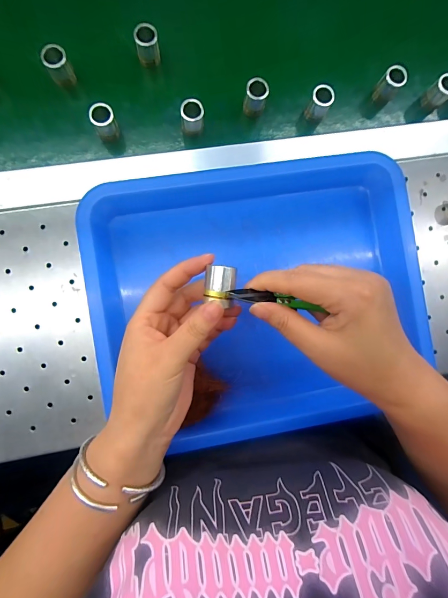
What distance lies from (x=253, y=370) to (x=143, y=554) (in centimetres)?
17.2

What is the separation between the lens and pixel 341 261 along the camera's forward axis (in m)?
0.340

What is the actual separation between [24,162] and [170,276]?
0.735 ft

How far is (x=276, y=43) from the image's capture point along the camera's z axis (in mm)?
454

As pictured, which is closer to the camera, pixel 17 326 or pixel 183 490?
pixel 183 490

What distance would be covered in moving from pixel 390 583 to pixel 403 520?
37 mm

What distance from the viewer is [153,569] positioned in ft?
0.600

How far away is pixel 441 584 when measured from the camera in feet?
0.539

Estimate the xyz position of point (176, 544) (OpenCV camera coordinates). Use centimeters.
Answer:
(-3.0, 15.2, 19.3)

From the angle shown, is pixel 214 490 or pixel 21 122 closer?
pixel 214 490

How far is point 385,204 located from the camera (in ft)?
1.062

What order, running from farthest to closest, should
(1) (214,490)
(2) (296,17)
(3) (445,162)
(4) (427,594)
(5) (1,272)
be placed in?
1. (2) (296,17)
2. (3) (445,162)
3. (5) (1,272)
4. (1) (214,490)
5. (4) (427,594)

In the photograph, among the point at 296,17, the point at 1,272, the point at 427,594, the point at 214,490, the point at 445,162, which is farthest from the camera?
the point at 296,17

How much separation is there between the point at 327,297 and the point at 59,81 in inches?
13.50

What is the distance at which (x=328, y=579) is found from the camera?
7.00 inches

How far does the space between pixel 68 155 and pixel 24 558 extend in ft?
1.157

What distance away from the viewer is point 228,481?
0.234 m

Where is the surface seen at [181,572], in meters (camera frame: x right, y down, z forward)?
(-0.024, 0.157, 0.179)

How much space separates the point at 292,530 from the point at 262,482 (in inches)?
1.47

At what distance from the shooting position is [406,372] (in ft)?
0.671

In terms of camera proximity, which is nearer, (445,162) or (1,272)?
(1,272)

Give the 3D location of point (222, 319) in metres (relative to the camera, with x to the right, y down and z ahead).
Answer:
(-0.001, 0.016, 0.240)

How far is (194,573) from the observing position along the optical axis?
17.9 cm
